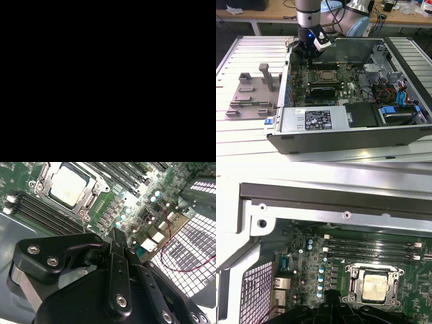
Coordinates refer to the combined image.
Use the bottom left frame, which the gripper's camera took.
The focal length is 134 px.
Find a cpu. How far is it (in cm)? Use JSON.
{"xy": [69, 186], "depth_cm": 19.2}
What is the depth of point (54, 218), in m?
0.220
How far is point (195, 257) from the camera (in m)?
0.153
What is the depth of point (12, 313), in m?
0.117
